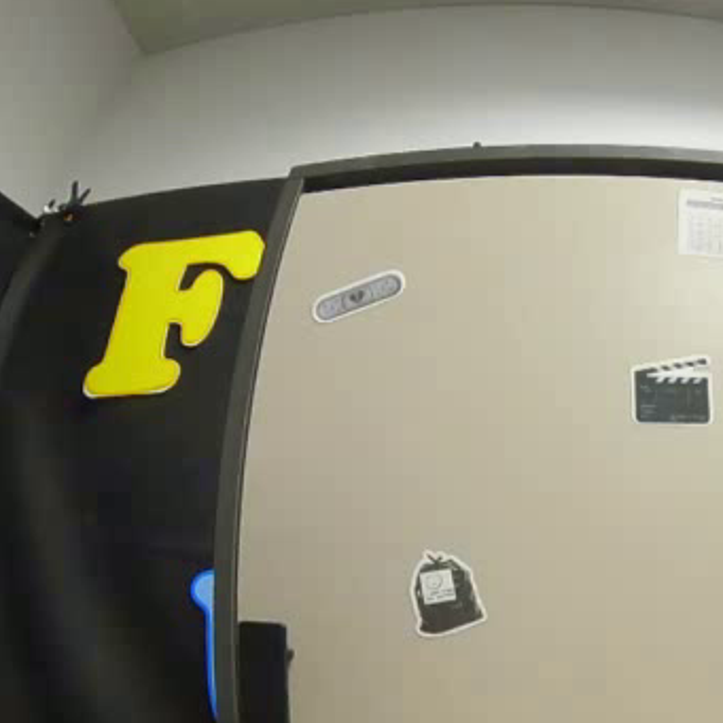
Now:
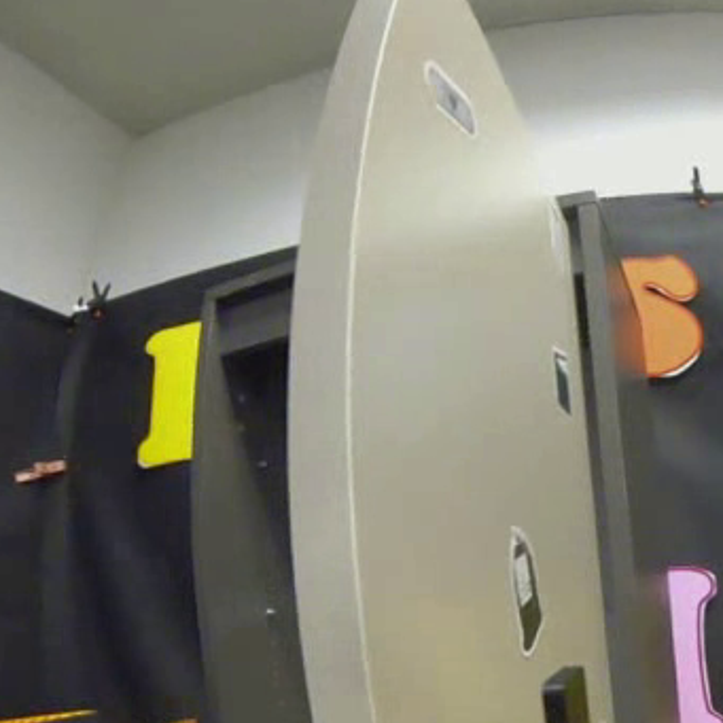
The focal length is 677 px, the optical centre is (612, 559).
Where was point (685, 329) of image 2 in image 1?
out of view
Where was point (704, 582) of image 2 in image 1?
out of view
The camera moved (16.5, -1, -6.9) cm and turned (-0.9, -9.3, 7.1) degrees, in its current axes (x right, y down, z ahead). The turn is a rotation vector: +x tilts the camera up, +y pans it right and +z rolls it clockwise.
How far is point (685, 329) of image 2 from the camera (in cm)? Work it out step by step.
In image 1: out of view, so can't triangulate
Depth ≈ 90.2 cm
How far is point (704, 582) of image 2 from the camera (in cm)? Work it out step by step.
In image 1: out of view, so can't triangulate
Depth ≈ 89.7 cm
